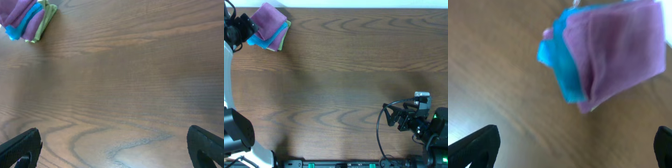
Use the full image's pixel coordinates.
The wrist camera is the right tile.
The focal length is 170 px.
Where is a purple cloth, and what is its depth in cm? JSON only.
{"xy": [621, 43], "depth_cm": 22.8}
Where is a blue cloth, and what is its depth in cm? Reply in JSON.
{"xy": [563, 71], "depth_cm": 24.2}
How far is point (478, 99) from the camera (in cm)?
27.6
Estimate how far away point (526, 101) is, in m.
0.30
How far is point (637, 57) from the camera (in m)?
0.24
